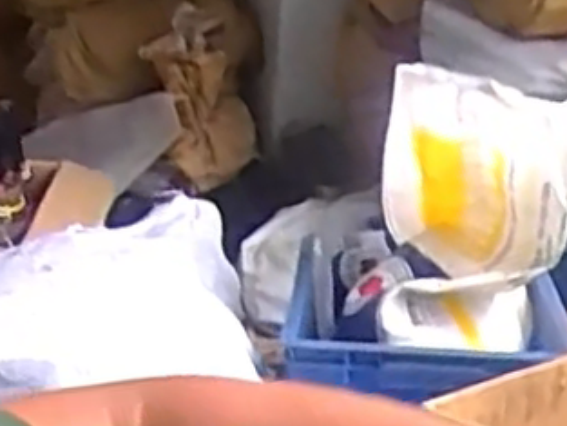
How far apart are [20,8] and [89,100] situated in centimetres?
34.7

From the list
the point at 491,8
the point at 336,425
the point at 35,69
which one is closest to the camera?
the point at 336,425

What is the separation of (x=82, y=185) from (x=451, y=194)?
0.605m

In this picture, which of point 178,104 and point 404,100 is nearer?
point 404,100

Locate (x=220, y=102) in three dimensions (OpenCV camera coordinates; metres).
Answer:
(-0.115, -0.200, 2.097)

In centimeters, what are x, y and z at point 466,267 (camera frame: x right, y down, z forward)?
(19.1, 5.7, 120.3)

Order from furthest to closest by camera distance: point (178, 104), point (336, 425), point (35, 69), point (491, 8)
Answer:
point (35, 69), point (178, 104), point (491, 8), point (336, 425)

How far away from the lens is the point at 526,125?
1.155m

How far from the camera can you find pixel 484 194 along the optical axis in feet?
3.922

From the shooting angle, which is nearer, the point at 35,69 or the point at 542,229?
the point at 542,229

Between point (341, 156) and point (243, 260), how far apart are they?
1.159 ft

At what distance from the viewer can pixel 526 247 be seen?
1154 millimetres

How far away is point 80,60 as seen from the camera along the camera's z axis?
205.2 cm

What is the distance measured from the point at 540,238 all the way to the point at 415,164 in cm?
17.6

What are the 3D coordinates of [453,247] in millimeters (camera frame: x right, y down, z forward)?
(181, 37, 1229)

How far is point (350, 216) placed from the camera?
1.789 metres

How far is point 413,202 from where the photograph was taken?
4.247ft

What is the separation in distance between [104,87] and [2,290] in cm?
96.1

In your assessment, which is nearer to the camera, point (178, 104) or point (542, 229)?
point (542, 229)

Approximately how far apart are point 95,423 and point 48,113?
5.880ft

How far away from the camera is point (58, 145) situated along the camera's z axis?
2175 mm

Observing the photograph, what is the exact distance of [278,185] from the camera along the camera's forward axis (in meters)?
2.014

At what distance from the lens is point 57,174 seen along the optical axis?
160.1cm
